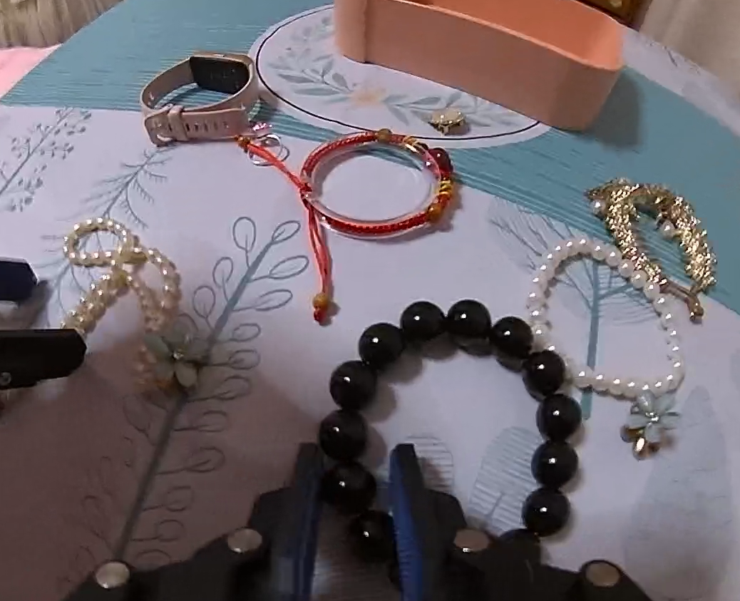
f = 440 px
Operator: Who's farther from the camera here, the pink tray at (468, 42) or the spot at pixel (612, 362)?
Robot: The pink tray at (468, 42)
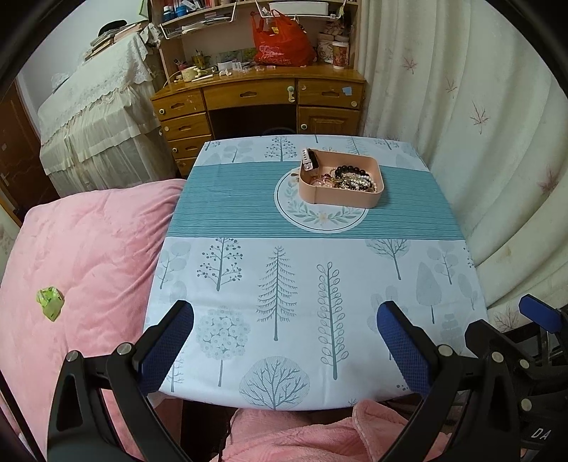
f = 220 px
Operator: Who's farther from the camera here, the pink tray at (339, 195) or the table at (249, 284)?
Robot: The pink tray
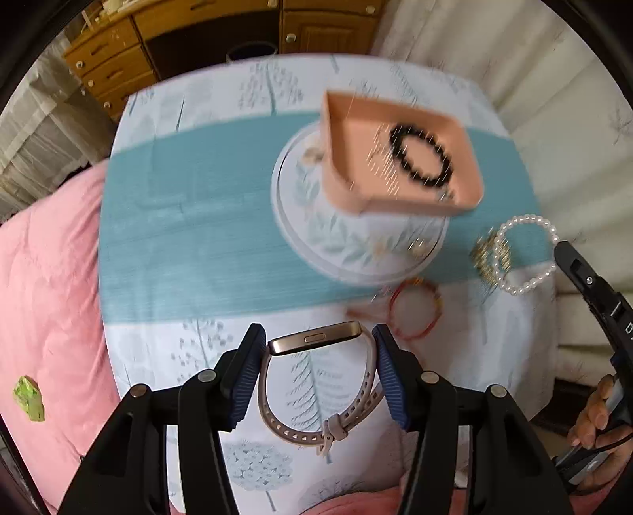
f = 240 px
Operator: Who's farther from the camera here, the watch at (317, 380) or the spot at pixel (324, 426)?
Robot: The watch at (317, 380)
